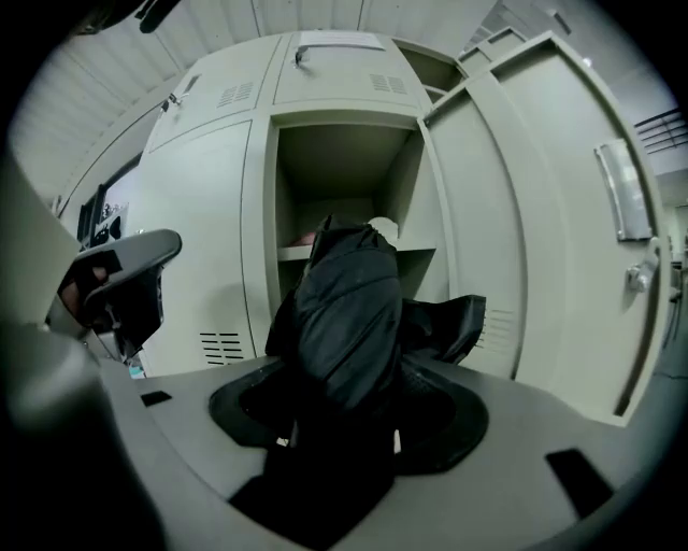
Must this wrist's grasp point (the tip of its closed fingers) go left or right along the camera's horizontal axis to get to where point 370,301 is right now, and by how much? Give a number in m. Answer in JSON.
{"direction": "right", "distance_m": 0.021}

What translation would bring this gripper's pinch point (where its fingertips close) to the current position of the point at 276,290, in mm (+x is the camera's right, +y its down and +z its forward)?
(-85, -32, 98)

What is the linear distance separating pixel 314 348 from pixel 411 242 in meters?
0.230

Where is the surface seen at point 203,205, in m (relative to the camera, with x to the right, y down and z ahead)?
(-0.198, -0.096, 0.173)

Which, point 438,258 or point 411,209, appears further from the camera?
point 411,209

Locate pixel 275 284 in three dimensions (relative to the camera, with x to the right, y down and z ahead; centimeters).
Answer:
(-9.2, 1.4, 20.3)

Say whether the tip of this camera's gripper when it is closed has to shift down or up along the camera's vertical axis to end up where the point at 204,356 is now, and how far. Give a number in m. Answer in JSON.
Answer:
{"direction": "down", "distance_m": 0.068}

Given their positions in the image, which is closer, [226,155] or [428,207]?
[226,155]

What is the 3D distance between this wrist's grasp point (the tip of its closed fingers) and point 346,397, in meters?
0.033

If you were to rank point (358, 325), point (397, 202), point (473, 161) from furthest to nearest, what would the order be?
point (397, 202) > point (473, 161) > point (358, 325)

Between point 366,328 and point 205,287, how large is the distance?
217 mm

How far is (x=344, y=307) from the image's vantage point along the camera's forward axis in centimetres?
9.1

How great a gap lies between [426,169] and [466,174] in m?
0.097

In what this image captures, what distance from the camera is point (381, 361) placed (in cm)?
8.5

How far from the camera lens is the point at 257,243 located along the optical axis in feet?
0.597

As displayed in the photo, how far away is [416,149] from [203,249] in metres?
0.403

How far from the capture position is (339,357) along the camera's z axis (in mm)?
83

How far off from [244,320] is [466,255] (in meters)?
0.307

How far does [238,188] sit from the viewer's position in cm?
17.7

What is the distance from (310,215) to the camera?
59.1cm

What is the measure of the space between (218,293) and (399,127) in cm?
38.7

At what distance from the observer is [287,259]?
23.5cm

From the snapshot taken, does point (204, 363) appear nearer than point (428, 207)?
Yes

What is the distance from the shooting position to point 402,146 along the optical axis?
1.015 feet

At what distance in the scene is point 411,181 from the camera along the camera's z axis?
1.018 feet

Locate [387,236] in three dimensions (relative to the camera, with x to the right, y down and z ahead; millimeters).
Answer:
(105, -96, 396)

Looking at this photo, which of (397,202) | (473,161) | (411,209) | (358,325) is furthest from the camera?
(397,202)
